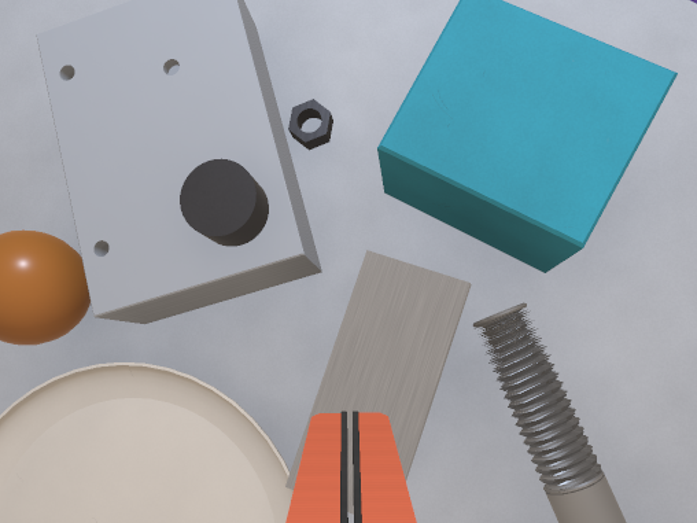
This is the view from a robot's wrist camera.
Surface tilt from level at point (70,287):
76 deg
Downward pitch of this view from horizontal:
77 deg
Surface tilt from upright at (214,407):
68 deg
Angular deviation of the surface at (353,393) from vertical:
90 deg
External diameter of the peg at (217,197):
1.0 inches
